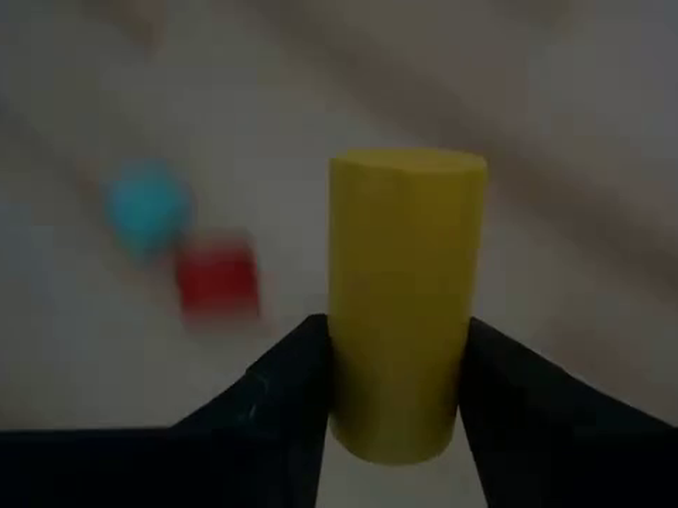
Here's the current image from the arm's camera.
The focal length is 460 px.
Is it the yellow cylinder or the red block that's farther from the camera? The red block.
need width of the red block 3.6cm.
